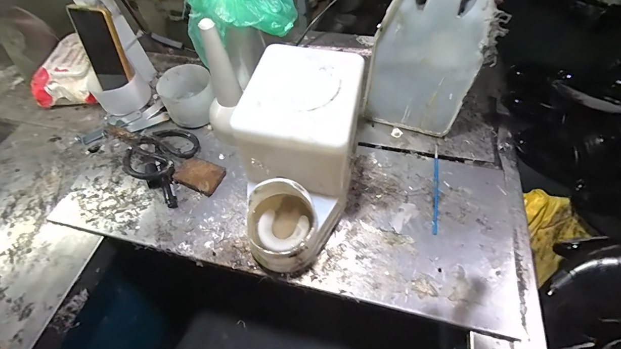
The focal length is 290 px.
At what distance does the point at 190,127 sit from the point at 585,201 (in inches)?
25.37

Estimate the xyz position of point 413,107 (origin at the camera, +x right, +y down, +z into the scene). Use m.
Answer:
(0.167, -0.108, 0.468)

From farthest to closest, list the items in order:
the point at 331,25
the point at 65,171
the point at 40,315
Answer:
the point at 331,25
the point at 65,171
the point at 40,315

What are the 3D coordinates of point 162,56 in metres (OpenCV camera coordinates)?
(-0.319, -0.253, 0.621)

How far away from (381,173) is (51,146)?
0.587 metres

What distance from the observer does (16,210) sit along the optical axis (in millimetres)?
456

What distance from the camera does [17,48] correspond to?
56.2cm

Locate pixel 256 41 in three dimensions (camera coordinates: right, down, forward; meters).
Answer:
(-0.088, -0.216, 0.469)

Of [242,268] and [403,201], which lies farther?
[403,201]

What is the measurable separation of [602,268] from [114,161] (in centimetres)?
71.2

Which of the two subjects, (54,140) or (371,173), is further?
(54,140)

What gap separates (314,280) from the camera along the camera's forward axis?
1.216ft

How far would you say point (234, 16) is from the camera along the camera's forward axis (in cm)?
38.3

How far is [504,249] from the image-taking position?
383mm

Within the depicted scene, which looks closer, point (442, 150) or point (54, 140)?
point (442, 150)

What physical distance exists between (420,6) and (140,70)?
53.9 cm

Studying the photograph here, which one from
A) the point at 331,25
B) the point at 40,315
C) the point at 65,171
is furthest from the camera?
the point at 331,25

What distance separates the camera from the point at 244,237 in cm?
40.5

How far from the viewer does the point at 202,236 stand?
1.339ft

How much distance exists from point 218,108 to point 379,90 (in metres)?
0.259

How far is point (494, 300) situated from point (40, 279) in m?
0.594

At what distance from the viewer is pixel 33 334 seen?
358 millimetres

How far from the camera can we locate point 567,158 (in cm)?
46.2
